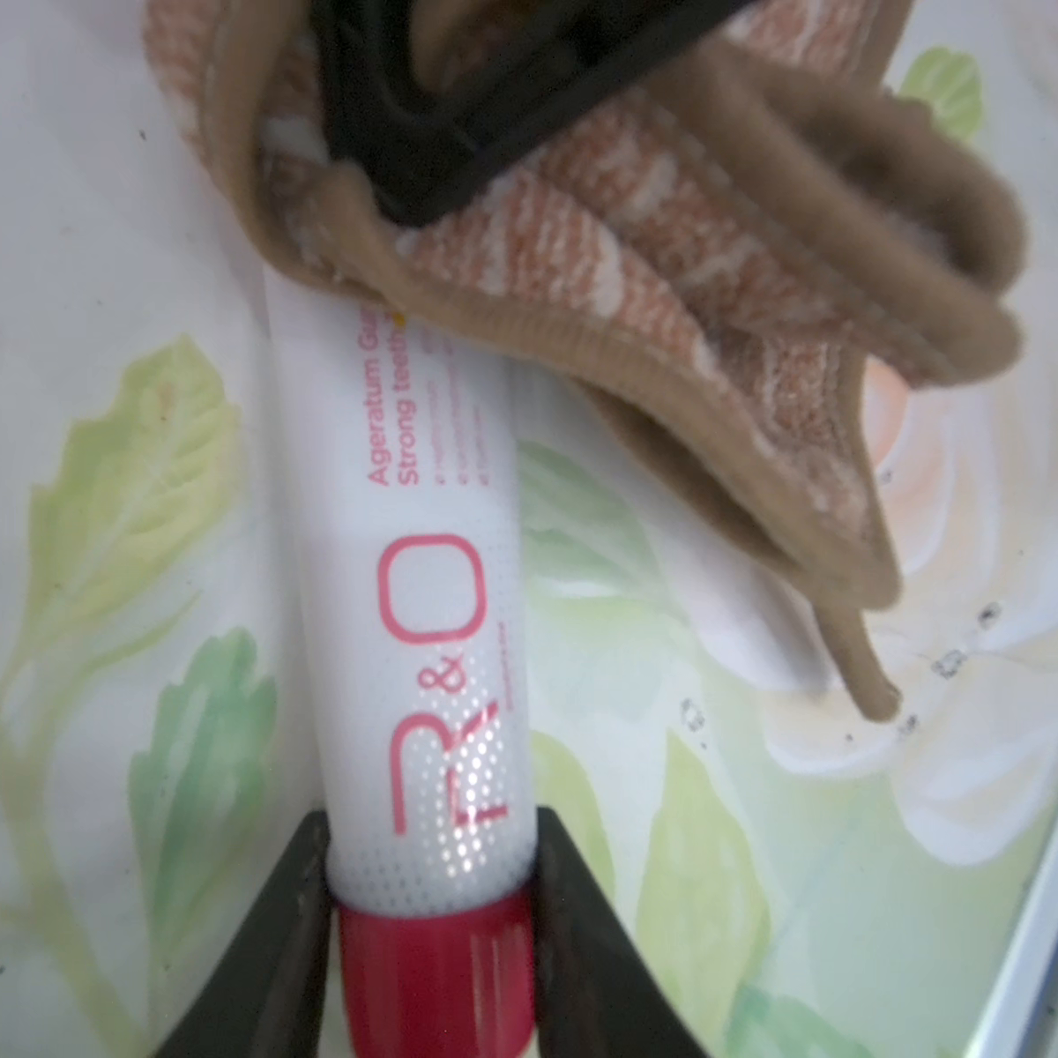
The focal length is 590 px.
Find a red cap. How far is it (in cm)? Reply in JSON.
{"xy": [438, 979], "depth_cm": 7.6}
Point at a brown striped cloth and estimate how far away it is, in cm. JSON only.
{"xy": [749, 233], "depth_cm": 6.5}
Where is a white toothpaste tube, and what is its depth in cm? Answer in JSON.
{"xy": [397, 413], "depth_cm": 8.3}
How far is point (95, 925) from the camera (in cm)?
8.9
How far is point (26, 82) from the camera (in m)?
0.101
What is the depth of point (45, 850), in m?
0.089
